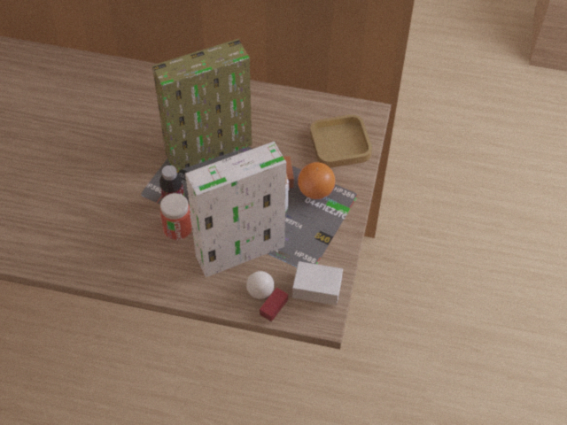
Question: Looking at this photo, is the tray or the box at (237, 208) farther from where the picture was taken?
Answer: the tray

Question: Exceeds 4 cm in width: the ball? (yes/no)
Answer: yes

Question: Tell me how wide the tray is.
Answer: about 13 cm

